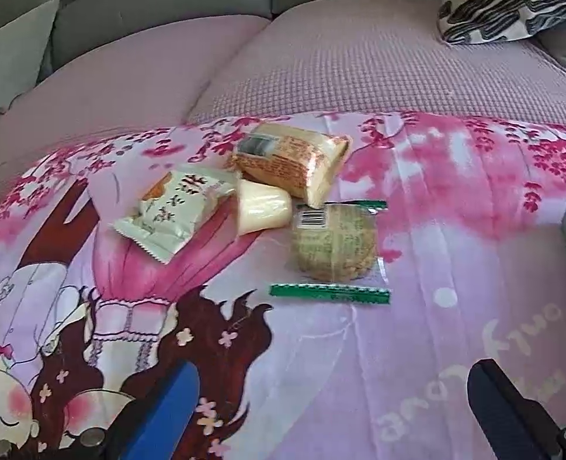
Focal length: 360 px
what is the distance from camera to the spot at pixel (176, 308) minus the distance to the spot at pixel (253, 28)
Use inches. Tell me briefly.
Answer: Close to -20.2in.
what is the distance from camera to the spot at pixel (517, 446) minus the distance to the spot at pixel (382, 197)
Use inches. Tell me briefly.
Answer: Close to -7.4in.
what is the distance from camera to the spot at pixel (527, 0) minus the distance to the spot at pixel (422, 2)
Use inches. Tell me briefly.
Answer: Close to -10.6in.
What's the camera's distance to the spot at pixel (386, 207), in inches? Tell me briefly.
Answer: Depth: 9.3in.
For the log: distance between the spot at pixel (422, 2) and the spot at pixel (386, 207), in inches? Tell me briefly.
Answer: ~23.4in
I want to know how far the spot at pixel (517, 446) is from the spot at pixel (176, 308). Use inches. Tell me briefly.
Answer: Straight line: 7.8in.
